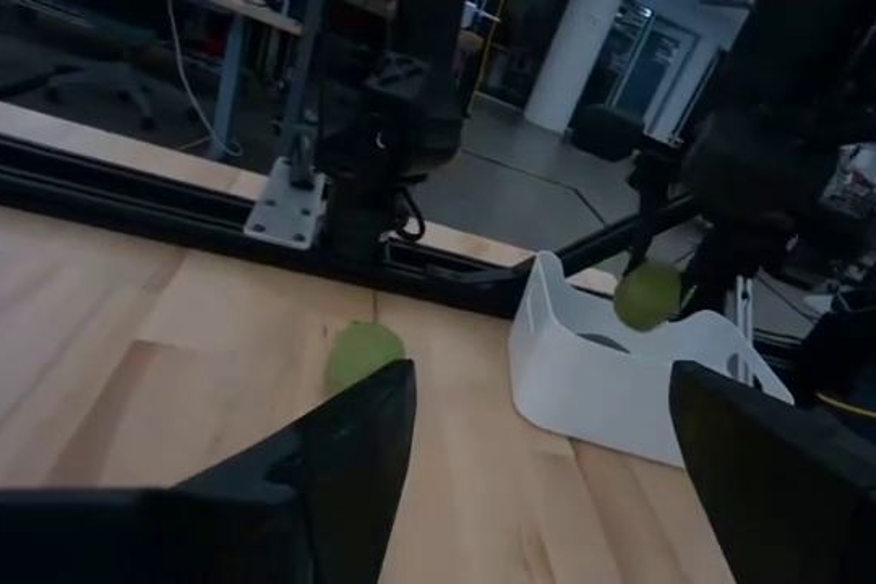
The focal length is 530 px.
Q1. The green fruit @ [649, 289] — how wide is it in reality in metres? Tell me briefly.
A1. Somewhere near 0.051 m.

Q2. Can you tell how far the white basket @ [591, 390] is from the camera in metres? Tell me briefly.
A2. 0.351 m, roughly.

